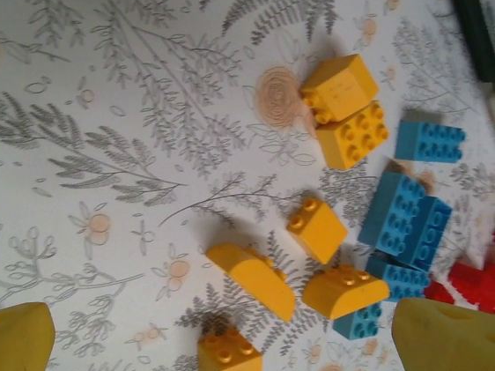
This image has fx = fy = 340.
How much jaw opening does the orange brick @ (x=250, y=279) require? Approximately 2.3 cm.
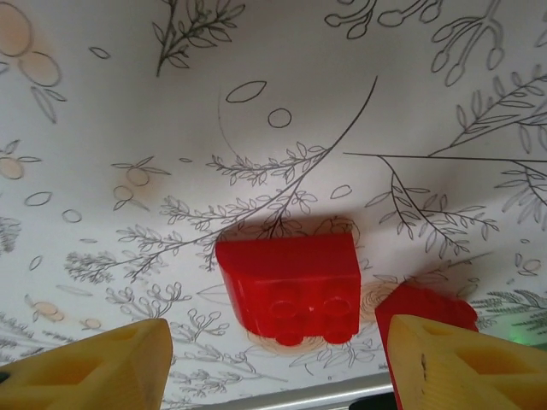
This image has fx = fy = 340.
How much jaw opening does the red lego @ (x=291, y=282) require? Approximately 4.4 cm.
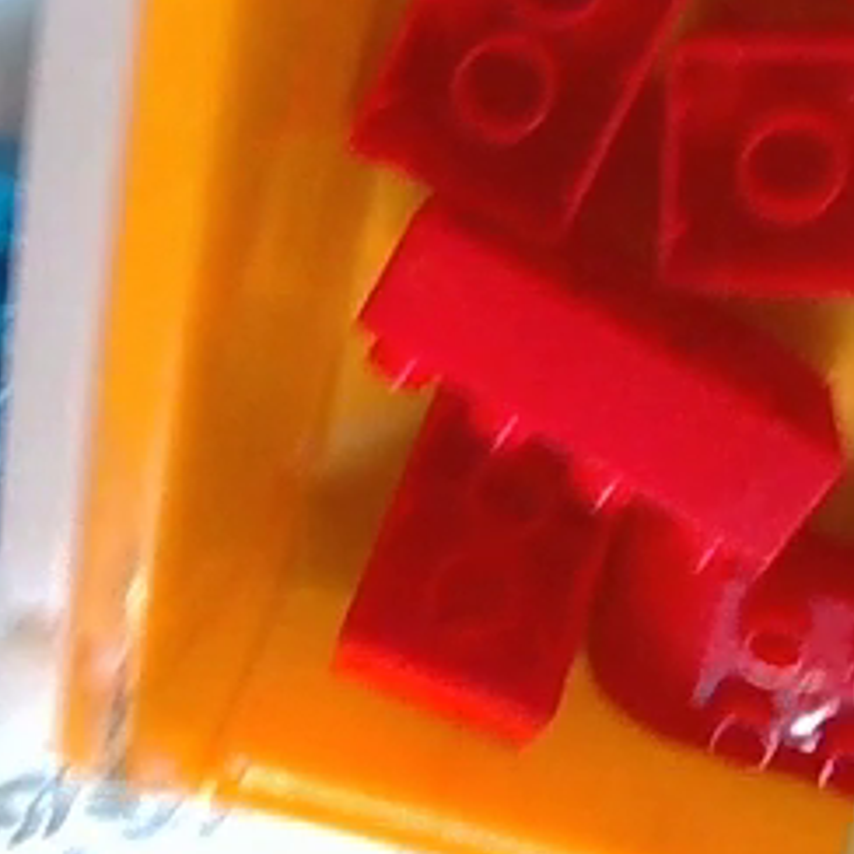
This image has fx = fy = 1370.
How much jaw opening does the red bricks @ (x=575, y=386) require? Approximately 2.6 cm.
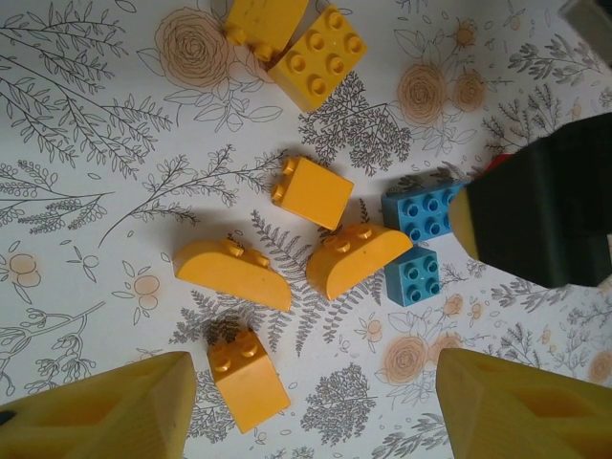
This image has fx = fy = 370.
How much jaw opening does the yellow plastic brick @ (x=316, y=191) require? Approximately 4.2 cm.
